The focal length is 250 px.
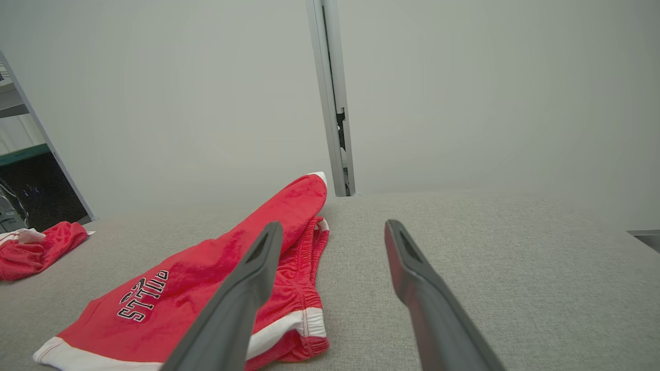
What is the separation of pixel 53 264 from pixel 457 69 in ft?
2.980

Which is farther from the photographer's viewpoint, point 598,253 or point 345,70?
point 345,70

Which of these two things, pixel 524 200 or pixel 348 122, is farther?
pixel 348 122

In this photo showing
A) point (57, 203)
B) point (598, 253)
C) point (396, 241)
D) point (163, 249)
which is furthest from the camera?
point (57, 203)

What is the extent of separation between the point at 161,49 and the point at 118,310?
0.706 metres

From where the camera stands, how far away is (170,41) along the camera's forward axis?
679mm

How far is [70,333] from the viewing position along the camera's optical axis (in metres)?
0.258

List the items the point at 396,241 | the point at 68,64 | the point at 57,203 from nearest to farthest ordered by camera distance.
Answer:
the point at 396,241 < the point at 68,64 < the point at 57,203

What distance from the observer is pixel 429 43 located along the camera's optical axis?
2.010ft

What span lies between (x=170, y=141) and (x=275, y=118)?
1.153ft

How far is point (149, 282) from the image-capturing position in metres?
0.279

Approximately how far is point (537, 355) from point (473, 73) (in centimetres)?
62.8

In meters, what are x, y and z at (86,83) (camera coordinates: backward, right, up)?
(-0.746, -0.735, 0.308)

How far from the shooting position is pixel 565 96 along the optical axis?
1.988ft

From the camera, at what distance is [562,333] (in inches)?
7.63

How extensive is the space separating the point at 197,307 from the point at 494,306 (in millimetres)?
282

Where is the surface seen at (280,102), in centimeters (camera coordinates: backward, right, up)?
(-71.4, -13.4, 23.0)

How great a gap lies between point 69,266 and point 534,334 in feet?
1.995

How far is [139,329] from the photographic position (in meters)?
0.246

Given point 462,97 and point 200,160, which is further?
point 200,160

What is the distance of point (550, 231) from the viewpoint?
0.322m

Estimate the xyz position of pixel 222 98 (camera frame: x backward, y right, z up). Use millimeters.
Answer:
(-726, -303, 246)

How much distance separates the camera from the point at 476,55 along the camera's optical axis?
0.606 metres
